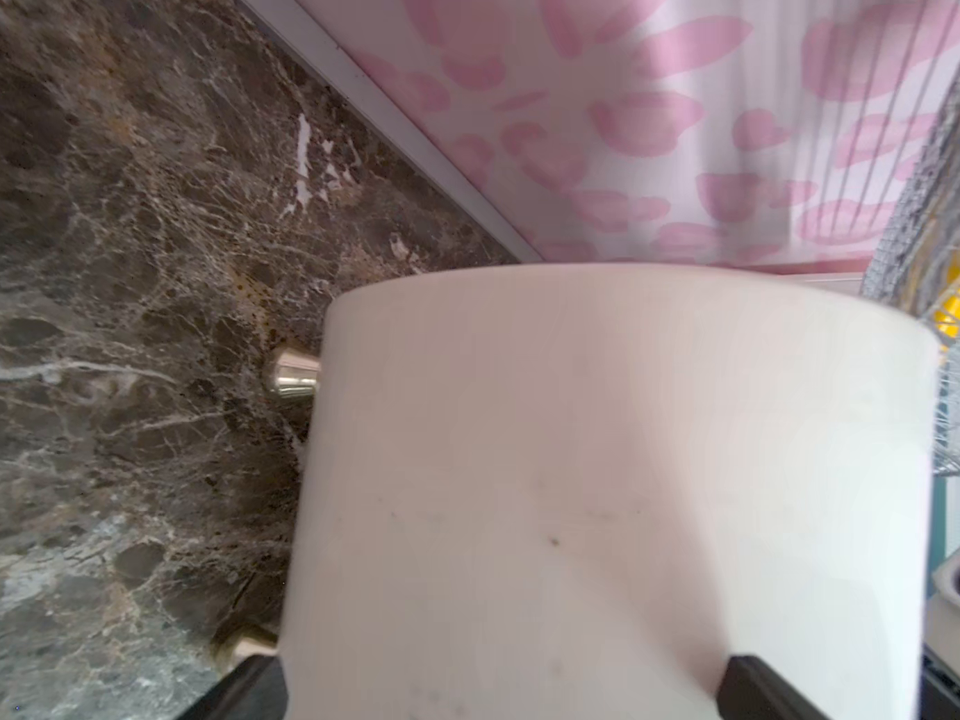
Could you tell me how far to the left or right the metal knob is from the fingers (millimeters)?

left: 103

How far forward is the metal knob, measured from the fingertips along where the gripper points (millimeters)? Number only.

152

